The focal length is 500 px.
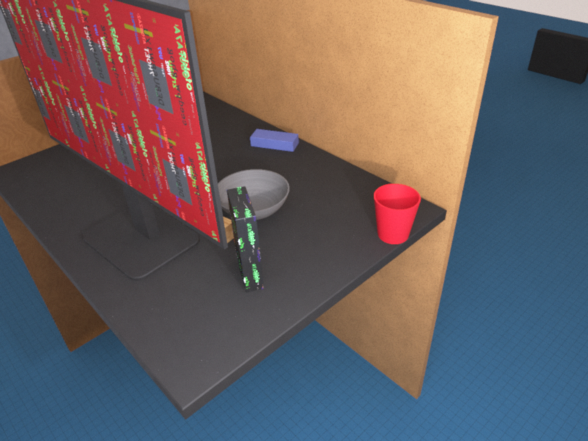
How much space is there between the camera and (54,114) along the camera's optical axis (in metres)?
1.04

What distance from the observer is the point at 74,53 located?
838 mm

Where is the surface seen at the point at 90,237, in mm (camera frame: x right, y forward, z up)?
(-435, 1067, -35)

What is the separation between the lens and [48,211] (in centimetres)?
116.3

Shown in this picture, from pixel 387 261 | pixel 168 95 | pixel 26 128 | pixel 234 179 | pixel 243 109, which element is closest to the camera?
pixel 168 95

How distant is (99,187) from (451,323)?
4.198ft

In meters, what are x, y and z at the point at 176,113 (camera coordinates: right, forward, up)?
(-0.167, 0.708, 0.152)

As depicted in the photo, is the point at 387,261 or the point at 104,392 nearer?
the point at 387,261

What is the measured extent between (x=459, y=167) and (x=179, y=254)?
1.998ft

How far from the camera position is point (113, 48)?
0.74m

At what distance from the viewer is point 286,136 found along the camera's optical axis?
52.81 inches

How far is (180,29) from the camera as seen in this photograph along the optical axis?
605 mm

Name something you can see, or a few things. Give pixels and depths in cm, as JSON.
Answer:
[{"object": "bowl", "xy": [258, 189], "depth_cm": 117.3}, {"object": "cup", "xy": [395, 220], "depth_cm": 97.4}, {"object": "block", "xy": [274, 140], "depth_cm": 132.9}, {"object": "box", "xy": [245, 238], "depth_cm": 85.6}]

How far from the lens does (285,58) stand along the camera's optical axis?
130.5cm

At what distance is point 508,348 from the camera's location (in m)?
1.71

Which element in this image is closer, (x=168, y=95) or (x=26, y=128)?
(x=168, y=95)

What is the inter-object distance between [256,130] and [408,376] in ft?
2.89

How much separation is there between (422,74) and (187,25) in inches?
22.60
